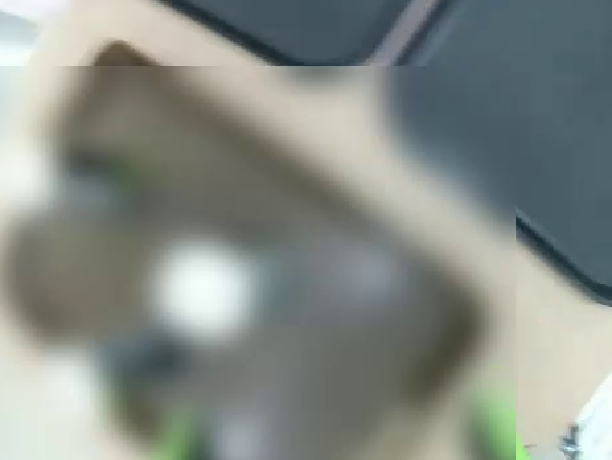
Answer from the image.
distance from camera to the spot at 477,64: 333 millimetres
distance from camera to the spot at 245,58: 353 millimetres
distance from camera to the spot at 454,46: 335 millimetres
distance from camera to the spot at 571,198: 325 millimetres
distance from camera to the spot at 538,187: 327 millimetres
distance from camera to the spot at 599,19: 327 millimetres
